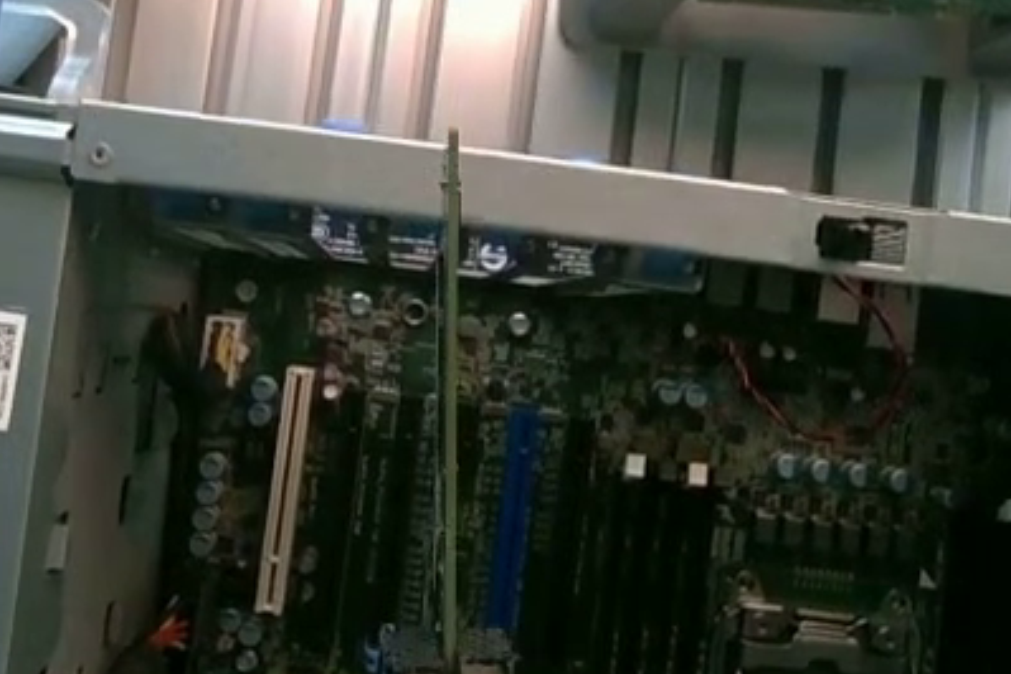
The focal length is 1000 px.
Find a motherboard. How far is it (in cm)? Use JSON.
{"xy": [720, 475], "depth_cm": 35.8}
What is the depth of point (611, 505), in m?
0.359
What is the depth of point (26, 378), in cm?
21.9
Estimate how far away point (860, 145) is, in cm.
38.9
